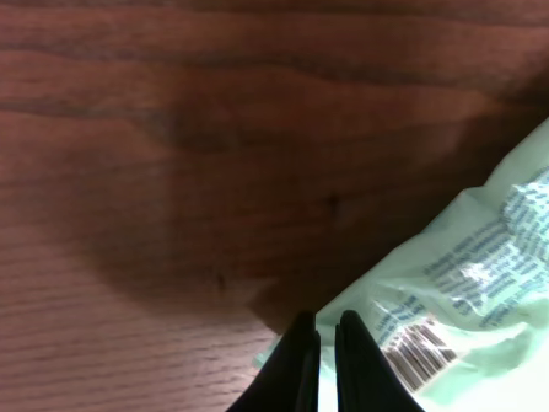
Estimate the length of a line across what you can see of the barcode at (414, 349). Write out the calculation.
Physical span: about 1.3 cm
Edges: (401, 332), (434, 375)
Span in pixels = sqrt((434 - 401)^2 + (375 - 332)^2) = 54 px
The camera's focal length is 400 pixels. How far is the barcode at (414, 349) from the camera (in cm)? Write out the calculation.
Distance = focal length * physical span / span in pixels = 400 * 1.3 / 54 = 9.6 cm
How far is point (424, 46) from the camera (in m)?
0.104
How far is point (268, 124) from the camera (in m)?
0.104
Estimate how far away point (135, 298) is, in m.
0.109
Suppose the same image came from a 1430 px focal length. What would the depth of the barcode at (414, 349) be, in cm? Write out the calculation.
Distance = focal length * physical span / span in pixels = 1430 * 1.3 / 54 = 34.4 cm
